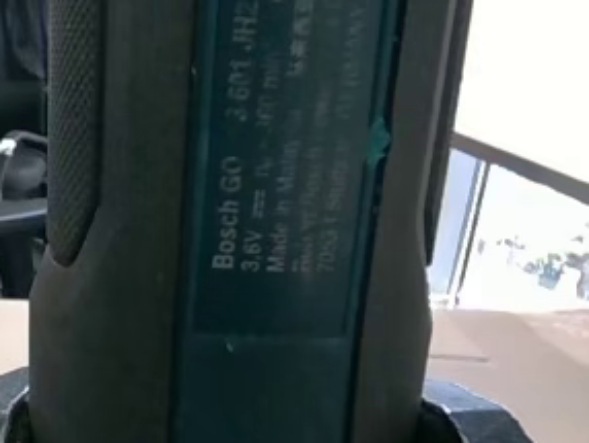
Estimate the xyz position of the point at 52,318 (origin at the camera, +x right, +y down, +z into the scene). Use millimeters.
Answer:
(-21, 8, 67)

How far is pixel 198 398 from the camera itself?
63mm

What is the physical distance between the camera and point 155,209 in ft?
0.199

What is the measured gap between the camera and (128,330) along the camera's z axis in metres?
0.063

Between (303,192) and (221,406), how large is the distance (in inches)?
0.71

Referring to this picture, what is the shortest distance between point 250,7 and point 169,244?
18 millimetres

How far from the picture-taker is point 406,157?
0.213 feet

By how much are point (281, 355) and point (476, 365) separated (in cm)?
56.9

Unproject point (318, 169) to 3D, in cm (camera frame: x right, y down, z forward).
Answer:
(0.2, -0.4, 6.2)

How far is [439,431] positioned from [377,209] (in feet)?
0.078

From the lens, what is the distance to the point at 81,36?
0.203 feet

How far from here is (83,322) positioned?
2.53 inches

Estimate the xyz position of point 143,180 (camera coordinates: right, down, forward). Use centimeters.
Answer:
(-1.1, -0.3, 6.1)

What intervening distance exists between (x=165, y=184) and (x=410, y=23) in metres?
0.021

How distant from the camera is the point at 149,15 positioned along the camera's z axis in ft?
0.195

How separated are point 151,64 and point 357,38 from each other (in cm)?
1.5

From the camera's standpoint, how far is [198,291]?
61mm

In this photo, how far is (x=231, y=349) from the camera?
0.063 m
